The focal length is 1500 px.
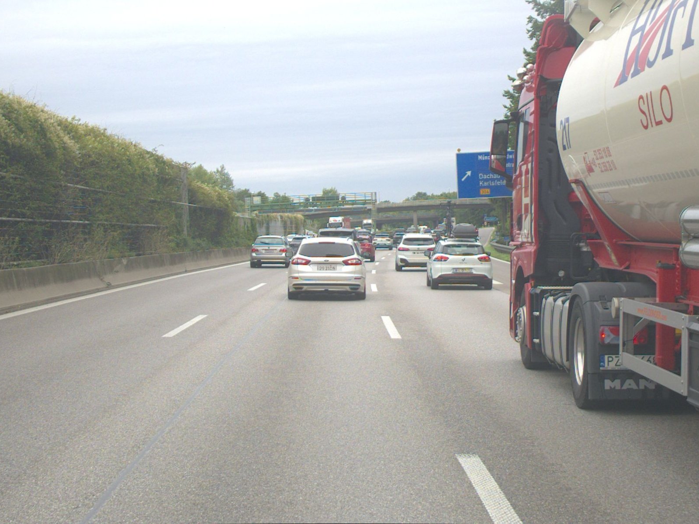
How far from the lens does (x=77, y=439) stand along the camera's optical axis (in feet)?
36.3

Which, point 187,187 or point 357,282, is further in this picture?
point 187,187

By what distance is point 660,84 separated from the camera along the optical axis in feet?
33.2

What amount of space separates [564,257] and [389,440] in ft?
16.2

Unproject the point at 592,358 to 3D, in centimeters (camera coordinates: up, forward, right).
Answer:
(-83, 1302, 210)

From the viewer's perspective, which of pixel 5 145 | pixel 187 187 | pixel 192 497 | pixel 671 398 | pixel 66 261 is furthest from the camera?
pixel 187 187

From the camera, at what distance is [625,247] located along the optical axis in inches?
556

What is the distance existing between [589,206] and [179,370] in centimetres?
482

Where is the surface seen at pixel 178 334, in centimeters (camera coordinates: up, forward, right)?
(-107, 2217, -254)

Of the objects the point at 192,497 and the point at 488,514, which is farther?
the point at 192,497

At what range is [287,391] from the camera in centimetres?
1442

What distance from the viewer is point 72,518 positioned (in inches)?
308

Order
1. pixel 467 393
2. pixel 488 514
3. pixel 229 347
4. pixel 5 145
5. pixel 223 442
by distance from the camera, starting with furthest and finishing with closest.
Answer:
pixel 5 145
pixel 229 347
pixel 467 393
pixel 223 442
pixel 488 514

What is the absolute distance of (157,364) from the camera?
1715 cm

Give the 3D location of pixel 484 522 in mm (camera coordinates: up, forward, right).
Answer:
(-1382, 8023, 721)

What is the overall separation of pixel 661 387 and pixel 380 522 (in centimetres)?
436

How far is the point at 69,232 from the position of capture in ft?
128

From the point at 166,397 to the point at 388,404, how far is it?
6.93 feet

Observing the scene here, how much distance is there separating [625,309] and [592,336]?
3.61 ft

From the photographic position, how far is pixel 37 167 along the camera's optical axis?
111ft

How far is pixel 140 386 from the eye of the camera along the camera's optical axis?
14643 mm

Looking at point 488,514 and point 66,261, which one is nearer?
point 488,514

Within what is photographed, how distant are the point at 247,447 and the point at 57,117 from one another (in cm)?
2627
